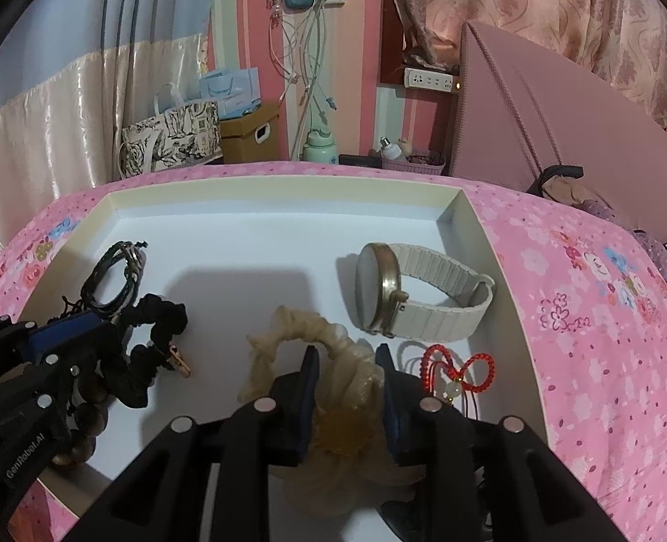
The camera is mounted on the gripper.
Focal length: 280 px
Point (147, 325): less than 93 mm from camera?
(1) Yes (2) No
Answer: 2
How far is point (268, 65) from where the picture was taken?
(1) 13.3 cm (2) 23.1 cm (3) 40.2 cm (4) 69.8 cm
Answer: 4
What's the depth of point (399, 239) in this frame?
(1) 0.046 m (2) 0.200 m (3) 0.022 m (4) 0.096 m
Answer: 2
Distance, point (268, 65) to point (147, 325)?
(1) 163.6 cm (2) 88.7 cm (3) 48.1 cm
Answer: 2
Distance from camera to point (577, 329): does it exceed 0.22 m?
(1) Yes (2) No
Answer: 2
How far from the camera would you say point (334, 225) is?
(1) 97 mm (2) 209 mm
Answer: 2
